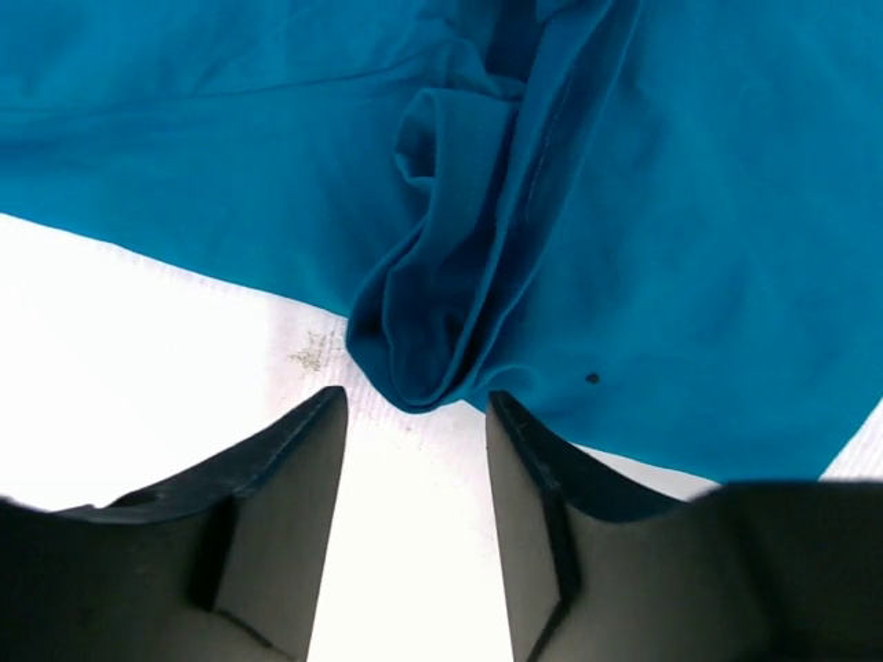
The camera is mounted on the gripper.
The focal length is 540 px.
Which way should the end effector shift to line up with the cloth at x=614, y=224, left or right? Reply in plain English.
In this image, the cloth sits on the gripper's right.

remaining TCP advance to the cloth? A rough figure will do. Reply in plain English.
The fingertips would draw even with the cloth after a forward move of 57 mm.

